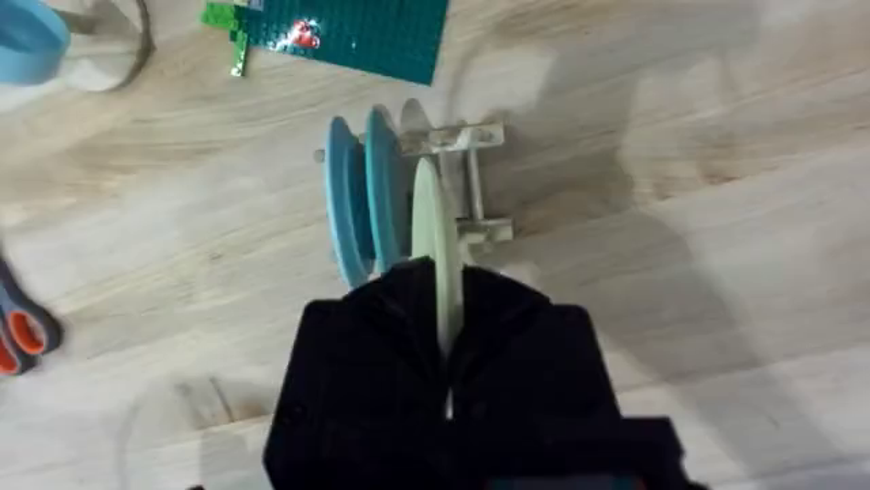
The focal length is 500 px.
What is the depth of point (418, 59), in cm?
35.9
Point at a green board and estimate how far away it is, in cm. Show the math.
Position in the image: (378, 34)
Edge pixels: (249, 42), (439, 42)
Span in pixels = 439 - 249 = 190 px
True span ≈ 14.6 cm
Distance from the camera = focal length · true span / span in pixels = 500 · 14.6 / 190 = 38.4 cm
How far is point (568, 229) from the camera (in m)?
0.36
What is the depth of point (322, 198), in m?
0.39
